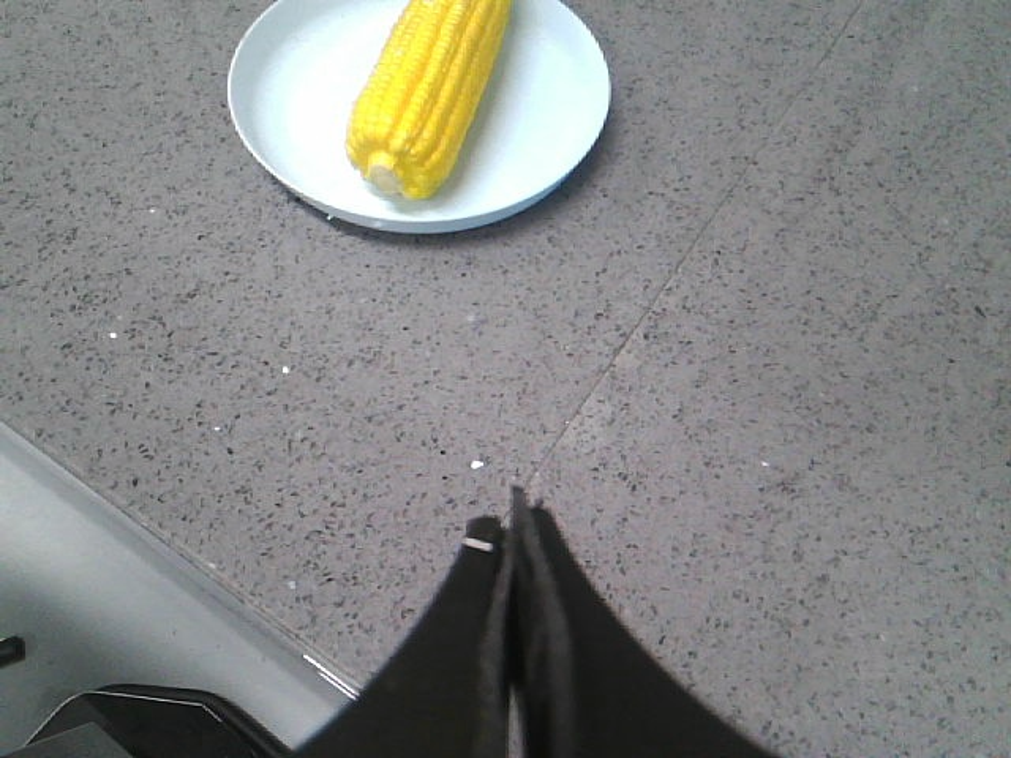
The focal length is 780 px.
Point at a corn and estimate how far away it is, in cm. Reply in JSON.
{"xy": [416, 106], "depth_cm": 33.5}
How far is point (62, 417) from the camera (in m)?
0.304
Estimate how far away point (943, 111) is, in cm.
41.5
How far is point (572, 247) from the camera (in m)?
0.359
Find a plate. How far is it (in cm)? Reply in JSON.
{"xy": [304, 62], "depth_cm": 40.8}
